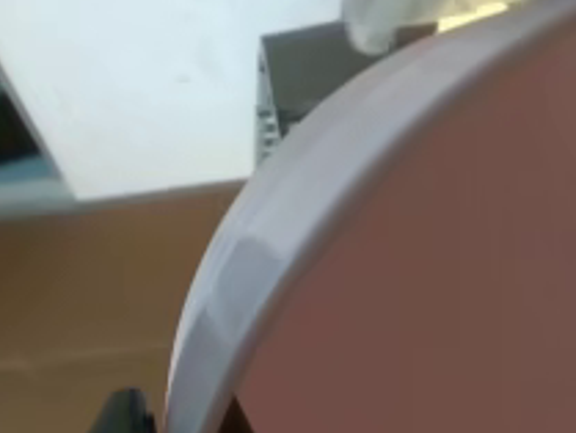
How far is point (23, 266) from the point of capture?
127.1 cm

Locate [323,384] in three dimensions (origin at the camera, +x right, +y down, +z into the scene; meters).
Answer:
(0.004, 0.022, 0.124)

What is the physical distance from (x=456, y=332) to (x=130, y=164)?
1101 mm

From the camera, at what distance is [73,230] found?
1.290m

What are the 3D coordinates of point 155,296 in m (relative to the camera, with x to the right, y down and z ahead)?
(-0.192, 0.113, 1.278)

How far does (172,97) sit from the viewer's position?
1.017m

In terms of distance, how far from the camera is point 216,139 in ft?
3.789

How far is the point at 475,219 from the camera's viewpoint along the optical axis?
12.1cm

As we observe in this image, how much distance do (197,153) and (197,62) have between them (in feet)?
0.874

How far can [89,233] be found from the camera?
1293mm

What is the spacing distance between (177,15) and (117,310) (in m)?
0.549

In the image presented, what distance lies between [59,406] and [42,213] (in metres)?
0.277

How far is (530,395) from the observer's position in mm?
131

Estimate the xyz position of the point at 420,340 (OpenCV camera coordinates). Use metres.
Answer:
(0.017, 0.016, 0.126)

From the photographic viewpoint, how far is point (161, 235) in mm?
1301

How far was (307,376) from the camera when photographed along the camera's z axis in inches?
4.88
